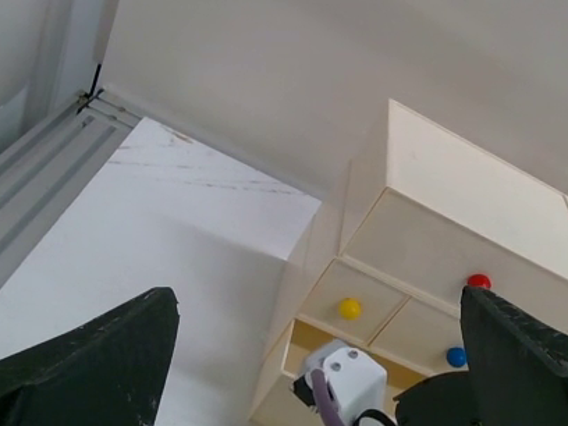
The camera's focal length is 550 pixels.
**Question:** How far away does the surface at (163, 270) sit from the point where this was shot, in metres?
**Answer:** 0.574 metres

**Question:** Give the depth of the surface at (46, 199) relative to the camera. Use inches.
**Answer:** 23.4 inches

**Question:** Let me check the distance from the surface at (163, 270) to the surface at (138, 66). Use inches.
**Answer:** 12.9 inches

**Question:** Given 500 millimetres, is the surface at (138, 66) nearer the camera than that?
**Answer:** Nope

